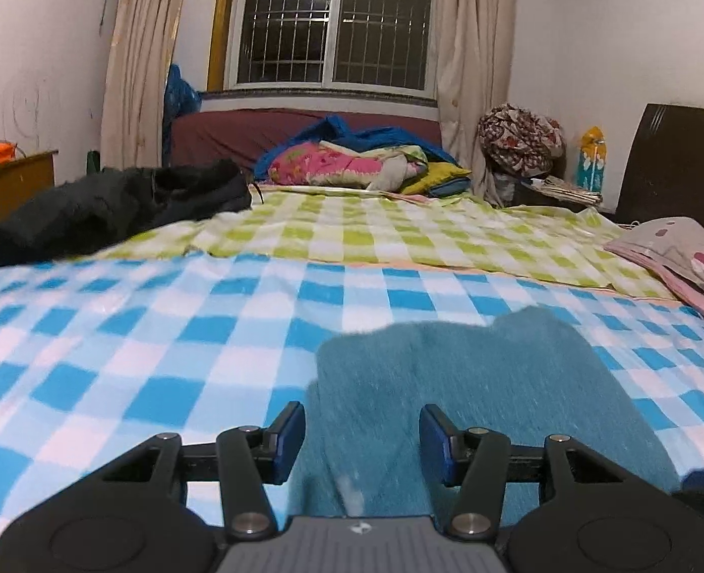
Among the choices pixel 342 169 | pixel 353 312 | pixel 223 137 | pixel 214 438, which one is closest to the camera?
pixel 214 438

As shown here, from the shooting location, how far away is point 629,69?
122.4 centimetres

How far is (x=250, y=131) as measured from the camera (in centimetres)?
191.7

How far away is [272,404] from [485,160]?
2.02m

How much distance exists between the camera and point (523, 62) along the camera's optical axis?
1.93 metres

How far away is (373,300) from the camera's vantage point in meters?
0.46

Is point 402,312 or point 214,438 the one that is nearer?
point 214,438

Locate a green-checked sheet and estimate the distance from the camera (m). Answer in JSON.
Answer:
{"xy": [383, 226], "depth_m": 0.780}

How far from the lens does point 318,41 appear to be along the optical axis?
6.658ft

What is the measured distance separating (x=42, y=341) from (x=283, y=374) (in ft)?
0.94

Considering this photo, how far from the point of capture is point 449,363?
0.21 metres

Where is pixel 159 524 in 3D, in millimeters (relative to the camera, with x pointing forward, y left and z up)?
(51, 35, -41)

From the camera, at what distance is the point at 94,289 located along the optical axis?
17.19 inches

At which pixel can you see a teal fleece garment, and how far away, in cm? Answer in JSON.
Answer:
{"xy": [483, 377], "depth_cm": 20.2}

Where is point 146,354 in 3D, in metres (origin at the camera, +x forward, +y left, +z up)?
(0.305, 0.189, -0.058)

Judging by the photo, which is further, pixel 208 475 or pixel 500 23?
pixel 500 23

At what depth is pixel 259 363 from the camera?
1.008 feet

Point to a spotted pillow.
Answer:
(685,256)

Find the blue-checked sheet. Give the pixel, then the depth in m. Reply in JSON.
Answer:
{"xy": [105, 357], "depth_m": 0.293}

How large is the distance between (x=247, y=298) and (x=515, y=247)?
1.923 feet

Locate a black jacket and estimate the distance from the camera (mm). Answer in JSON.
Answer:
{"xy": [115, 211], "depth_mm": 595}

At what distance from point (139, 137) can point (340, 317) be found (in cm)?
204.3
